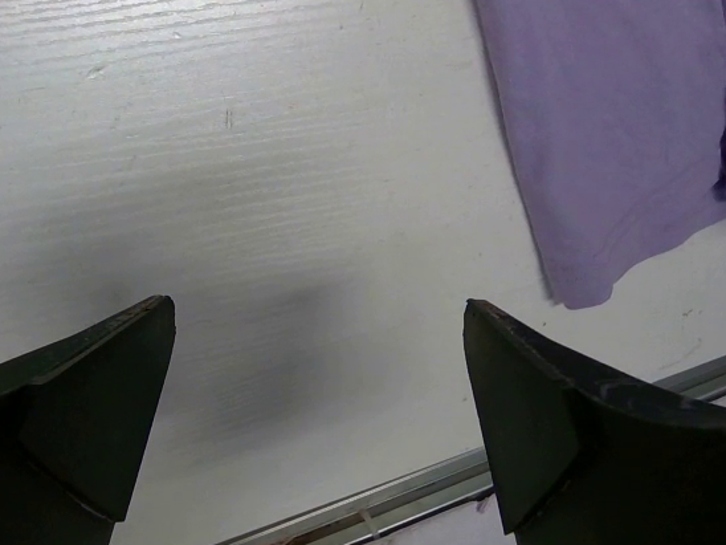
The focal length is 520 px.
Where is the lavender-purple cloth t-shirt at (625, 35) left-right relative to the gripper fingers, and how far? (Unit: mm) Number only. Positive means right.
145
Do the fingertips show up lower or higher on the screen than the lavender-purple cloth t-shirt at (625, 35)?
lower
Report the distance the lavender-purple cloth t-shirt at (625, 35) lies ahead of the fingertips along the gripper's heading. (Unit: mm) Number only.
158
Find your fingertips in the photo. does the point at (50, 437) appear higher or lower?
lower
